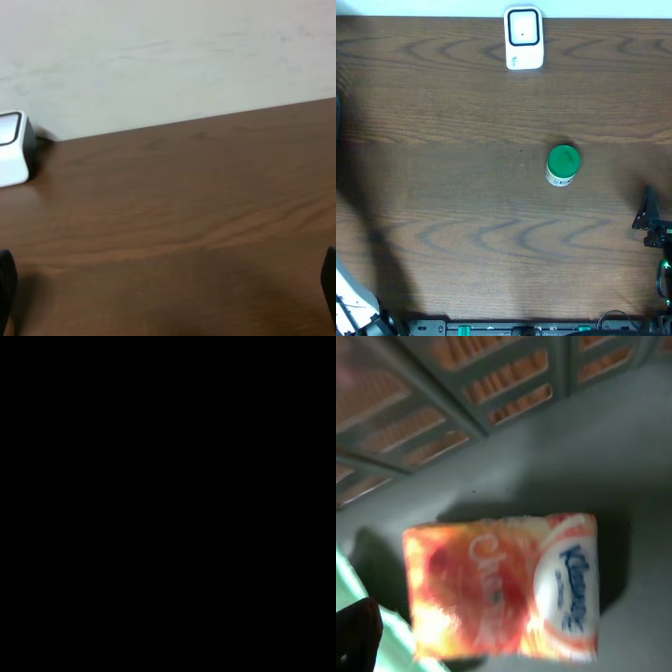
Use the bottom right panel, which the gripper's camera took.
The tissue pack seen at column 504, row 585 width in mm? Reply in plain English.
Just about 49 mm.
What distance is the tissue pack seen at column 504, row 585 from the camera at in mm? Reply in plain English.
111 mm.
Compute the real length of the tissue pack seen at column 504, row 585. Answer in mm. Reply in plain English.
It comes to about 70 mm.
